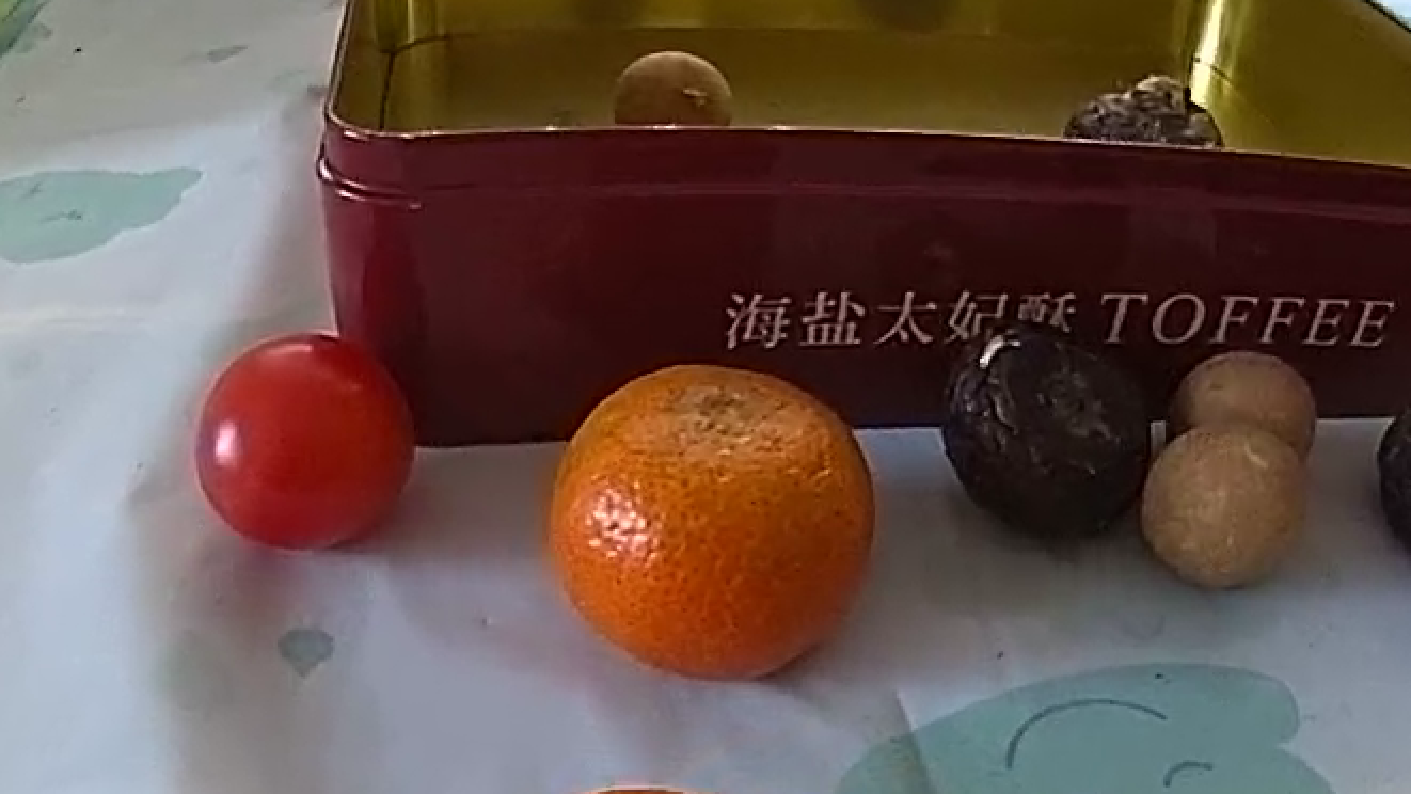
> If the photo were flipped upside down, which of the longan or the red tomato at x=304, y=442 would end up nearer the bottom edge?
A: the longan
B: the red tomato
A
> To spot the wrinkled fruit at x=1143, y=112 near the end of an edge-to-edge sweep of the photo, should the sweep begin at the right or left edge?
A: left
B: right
A
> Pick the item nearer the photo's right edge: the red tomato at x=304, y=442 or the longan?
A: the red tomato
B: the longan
B
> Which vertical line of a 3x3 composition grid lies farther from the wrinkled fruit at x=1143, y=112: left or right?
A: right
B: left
B
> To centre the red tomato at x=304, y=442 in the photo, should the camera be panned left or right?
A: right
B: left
B
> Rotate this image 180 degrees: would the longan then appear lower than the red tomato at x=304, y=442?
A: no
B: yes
B
